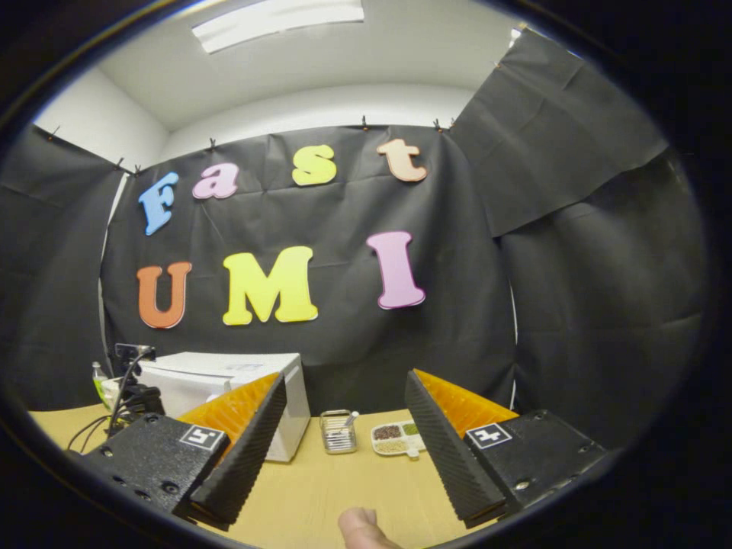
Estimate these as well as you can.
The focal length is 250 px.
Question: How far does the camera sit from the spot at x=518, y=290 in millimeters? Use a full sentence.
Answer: The camera is separated from the spot at x=518, y=290 by 808 mm.

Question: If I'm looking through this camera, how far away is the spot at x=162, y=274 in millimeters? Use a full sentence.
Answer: The camera is separated from the spot at x=162, y=274 by 755 mm.

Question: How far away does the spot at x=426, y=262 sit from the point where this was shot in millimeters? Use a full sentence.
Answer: From the look of it, the spot at x=426, y=262 is 888 mm from the camera.

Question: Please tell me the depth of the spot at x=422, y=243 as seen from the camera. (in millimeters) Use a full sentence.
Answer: From the viewpoint of this photo, the spot at x=422, y=243 is 892 mm away.

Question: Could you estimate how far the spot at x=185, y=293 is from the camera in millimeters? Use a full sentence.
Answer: The camera is separated from the spot at x=185, y=293 by 769 mm.

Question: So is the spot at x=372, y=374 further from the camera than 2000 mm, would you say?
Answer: no

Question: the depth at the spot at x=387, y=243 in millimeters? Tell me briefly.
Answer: The spot at x=387, y=243 is at a depth of 890 mm.

